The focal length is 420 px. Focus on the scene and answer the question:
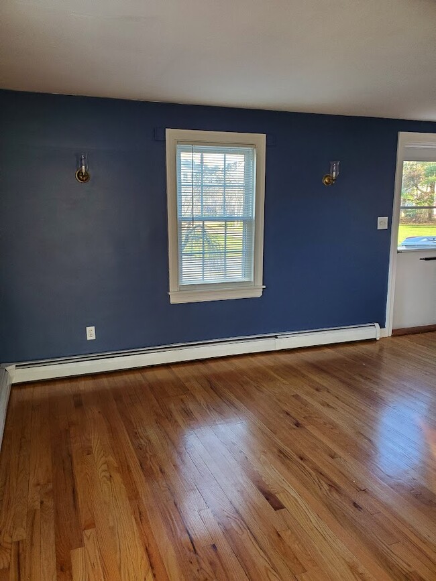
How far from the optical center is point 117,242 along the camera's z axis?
3.56 meters

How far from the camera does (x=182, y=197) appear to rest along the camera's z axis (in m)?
3.69

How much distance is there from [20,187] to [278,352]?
2706mm

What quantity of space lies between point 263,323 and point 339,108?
2.08m

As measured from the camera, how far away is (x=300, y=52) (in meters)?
2.32

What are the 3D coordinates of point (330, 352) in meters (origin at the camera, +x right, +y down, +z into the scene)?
(1.13, 0.62, 4.25)

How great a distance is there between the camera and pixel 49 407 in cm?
304

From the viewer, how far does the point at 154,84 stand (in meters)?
2.93

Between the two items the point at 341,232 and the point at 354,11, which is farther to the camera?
the point at 341,232

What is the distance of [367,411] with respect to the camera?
3.00 metres

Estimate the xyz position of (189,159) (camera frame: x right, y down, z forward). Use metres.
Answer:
(-0.24, -1.13, 3.64)

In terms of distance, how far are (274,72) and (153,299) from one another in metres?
2.03

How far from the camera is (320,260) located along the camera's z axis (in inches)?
168

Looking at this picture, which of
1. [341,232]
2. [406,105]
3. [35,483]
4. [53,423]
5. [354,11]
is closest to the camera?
[354,11]

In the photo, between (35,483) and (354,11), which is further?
(35,483)

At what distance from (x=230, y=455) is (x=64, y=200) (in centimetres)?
229

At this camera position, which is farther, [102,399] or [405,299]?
[405,299]

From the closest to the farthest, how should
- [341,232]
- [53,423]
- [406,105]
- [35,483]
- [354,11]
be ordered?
1. [354,11]
2. [35,483]
3. [53,423]
4. [406,105]
5. [341,232]

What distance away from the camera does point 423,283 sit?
4910 mm

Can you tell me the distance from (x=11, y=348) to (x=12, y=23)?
2346 mm

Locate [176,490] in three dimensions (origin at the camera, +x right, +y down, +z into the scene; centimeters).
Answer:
(-21, 102, 215)

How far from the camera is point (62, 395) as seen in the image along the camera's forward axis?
10.6 ft

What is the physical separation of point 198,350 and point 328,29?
8.97ft
